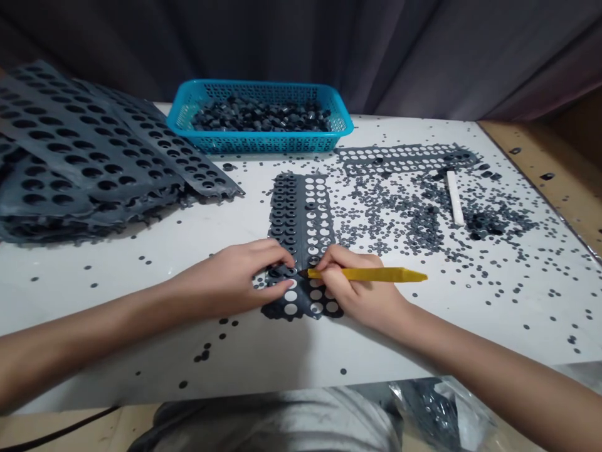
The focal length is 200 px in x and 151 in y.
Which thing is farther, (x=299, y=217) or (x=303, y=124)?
(x=303, y=124)

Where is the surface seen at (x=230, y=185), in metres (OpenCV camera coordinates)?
(-0.099, -0.076, 0.282)

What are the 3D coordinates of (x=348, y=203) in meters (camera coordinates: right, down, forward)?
(0.076, -0.047, 0.302)

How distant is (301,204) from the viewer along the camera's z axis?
0.29 meters

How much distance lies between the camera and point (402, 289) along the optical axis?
24.1 centimetres

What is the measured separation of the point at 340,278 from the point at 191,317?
0.13 metres

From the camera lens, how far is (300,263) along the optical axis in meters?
0.25

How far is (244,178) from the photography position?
32.0 cm

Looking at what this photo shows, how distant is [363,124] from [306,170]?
225 millimetres

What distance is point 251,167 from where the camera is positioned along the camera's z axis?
0.33 m

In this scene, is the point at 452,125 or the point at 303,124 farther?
the point at 452,125

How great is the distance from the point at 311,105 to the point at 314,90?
3.4 cm

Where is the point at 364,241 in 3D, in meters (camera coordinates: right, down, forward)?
(0.090, 0.029, 0.270)

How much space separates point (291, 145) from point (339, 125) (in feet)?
0.33

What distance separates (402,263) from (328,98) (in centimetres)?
42.4

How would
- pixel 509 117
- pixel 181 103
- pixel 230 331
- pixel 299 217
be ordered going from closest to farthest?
1. pixel 230 331
2. pixel 299 217
3. pixel 181 103
4. pixel 509 117

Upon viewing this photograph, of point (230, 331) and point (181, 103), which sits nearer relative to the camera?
point (230, 331)

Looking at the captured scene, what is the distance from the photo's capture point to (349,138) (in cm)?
38.3

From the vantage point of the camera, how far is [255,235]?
0.889 feet

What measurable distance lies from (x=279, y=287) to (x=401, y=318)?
11.5cm

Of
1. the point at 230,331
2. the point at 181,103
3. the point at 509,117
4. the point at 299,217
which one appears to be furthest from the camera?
the point at 509,117

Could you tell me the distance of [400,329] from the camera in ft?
0.54

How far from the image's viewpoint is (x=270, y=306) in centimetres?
22.6
